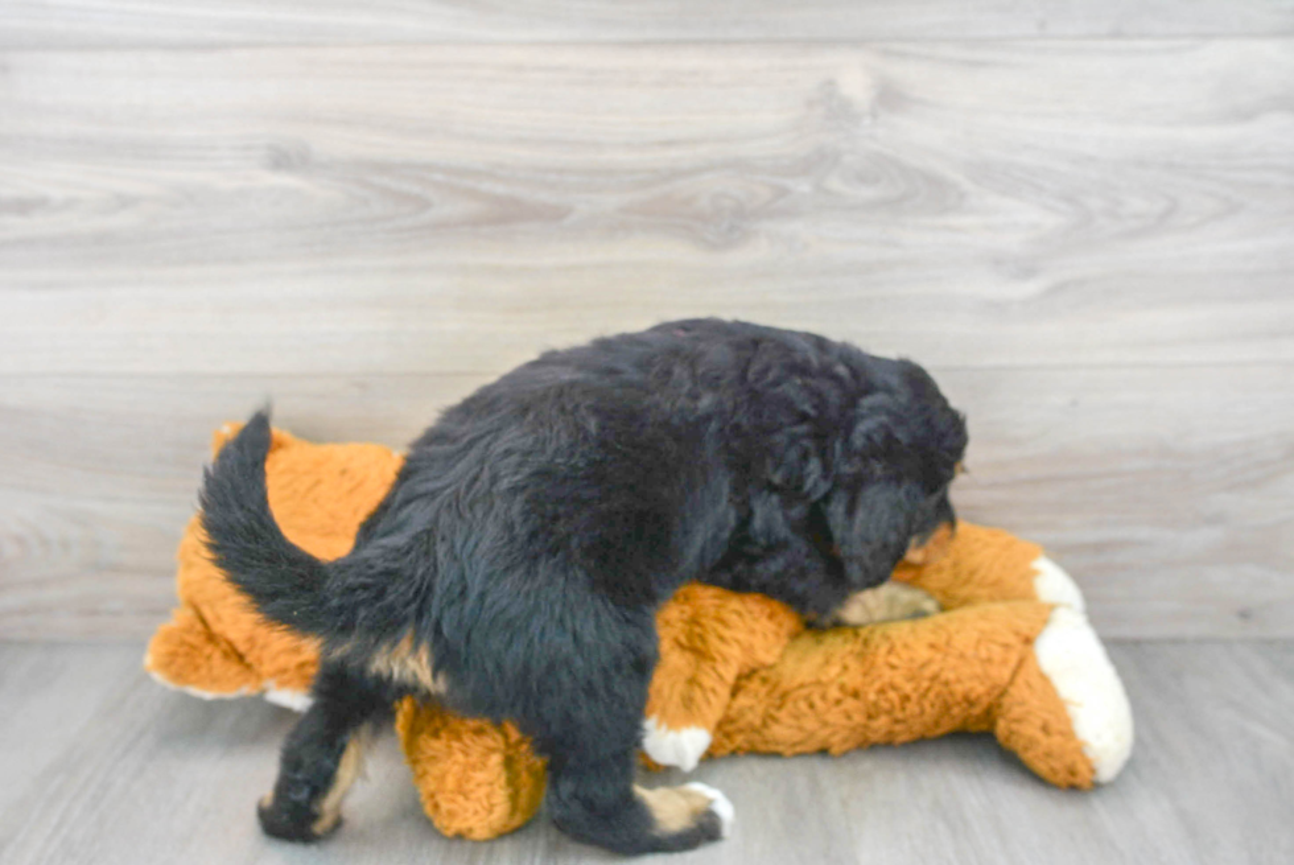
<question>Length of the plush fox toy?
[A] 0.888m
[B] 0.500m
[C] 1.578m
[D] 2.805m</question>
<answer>B</answer>
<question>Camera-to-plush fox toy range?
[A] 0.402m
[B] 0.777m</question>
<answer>B</answer>
